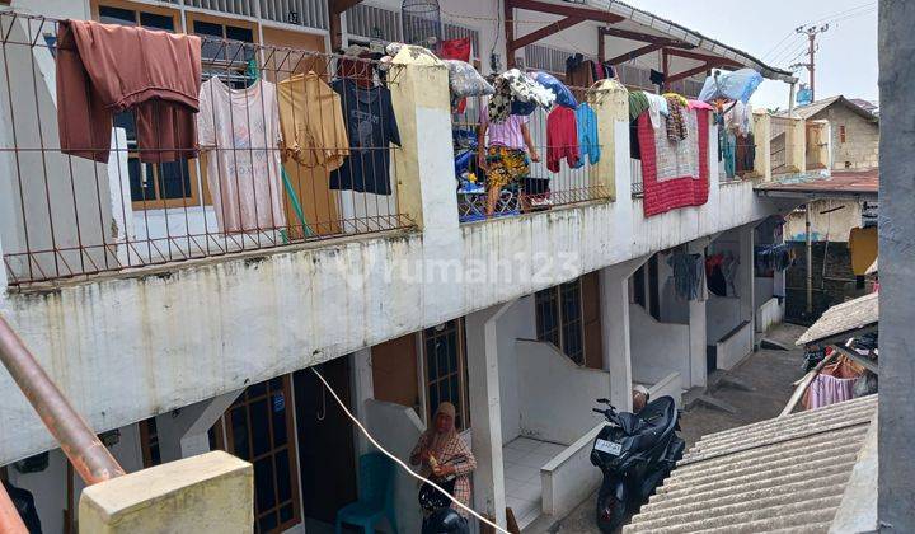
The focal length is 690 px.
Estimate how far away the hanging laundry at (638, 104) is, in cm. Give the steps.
Edge pixels: (634, 90), (634, 120)
Real size ≈ 35.2 cm
Size in the image = 120 - 90 = 30 px
Distance from the camera = focal length * real size / size in the image = 690 * 35.2 / 30 = 809.6 cm
